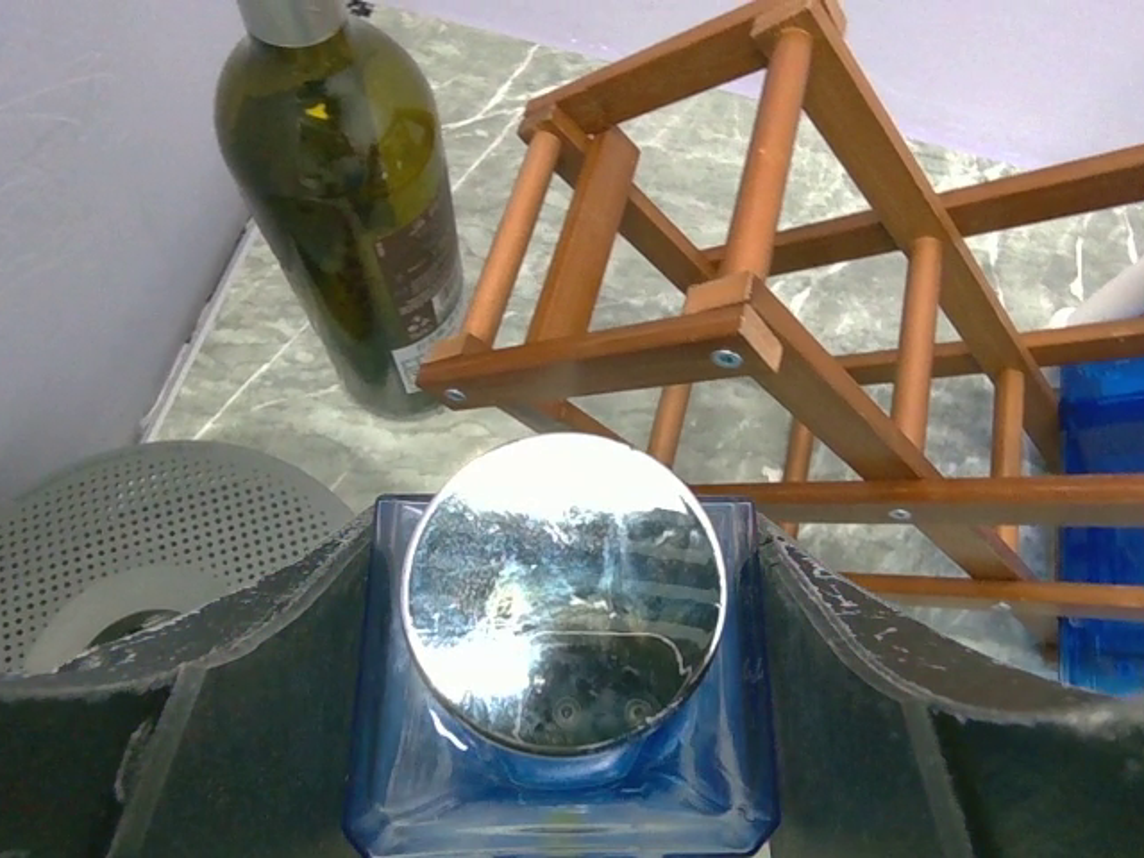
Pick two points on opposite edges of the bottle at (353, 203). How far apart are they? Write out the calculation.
Real span ~ 7.0 cm
Opposite edges: (255, 221), (449, 187)
Span in the image = sqrt((449 - 255)**2 + (221 - 187)**2) = 197 px
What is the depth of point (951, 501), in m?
0.243
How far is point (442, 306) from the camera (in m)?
0.335
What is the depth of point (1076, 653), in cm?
33.7
